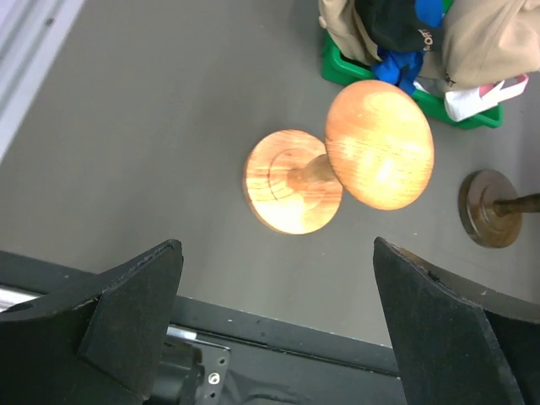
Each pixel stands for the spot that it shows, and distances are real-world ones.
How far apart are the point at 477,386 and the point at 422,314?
2.7 centimetres

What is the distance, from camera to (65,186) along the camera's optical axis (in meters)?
0.390

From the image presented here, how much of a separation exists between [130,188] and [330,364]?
37.0 cm

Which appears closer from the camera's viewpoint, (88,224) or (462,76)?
(88,224)

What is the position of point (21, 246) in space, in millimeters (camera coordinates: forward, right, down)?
(367, -285, 49)

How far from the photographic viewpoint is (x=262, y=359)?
442mm

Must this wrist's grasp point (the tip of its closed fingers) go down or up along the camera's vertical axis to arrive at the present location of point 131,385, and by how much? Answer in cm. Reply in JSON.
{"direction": "down", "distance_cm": 3.6}

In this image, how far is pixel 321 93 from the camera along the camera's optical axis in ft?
1.782

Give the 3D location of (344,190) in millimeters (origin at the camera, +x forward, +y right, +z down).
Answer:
(533, 114, -21)

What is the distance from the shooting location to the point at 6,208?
1.204ft

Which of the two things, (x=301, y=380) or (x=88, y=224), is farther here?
(x=301, y=380)

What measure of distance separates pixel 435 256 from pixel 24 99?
2.151 ft

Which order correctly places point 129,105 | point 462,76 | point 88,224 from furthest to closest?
1. point 462,76
2. point 129,105
3. point 88,224

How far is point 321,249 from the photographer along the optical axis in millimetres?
502

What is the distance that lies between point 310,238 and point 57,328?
0.443m

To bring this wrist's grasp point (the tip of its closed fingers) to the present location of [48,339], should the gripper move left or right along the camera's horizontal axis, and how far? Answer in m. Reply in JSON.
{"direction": "left", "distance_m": 0.045}

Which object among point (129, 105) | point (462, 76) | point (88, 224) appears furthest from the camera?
point (462, 76)

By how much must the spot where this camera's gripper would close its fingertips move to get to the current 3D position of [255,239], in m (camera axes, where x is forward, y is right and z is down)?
(0.317, -0.028, 0.032)

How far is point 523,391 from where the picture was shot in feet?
0.202

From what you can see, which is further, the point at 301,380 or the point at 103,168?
the point at 301,380

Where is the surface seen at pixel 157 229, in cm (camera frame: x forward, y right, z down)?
(42.1, -15.0, 3.4)

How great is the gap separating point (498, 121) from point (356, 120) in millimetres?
483

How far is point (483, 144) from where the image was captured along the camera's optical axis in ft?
2.213

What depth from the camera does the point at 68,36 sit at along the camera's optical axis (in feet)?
1.365

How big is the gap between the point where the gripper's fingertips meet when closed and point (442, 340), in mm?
79

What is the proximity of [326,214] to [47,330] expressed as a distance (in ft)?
1.444

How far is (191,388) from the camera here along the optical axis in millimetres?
280
